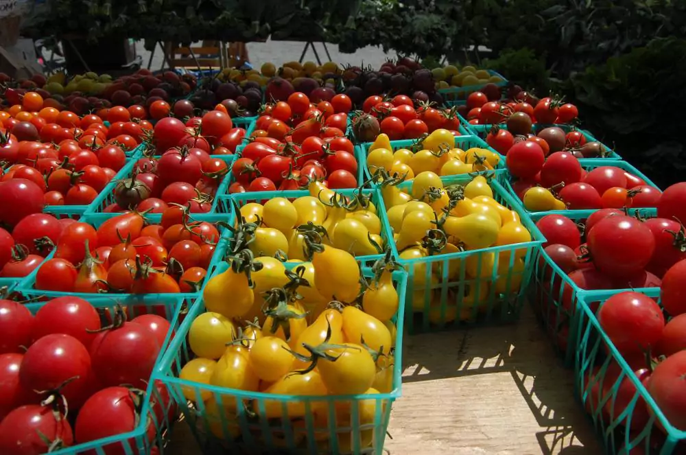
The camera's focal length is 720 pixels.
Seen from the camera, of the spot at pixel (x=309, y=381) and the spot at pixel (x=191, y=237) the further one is the spot at pixel (x=191, y=237).
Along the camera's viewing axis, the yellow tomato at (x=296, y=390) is 342 millimetres out.
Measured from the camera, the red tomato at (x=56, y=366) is 348 millimetres away.
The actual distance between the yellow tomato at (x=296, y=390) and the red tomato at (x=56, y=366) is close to 117 millimetres.
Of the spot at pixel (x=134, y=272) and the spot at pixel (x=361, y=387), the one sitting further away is the spot at pixel (x=134, y=272).
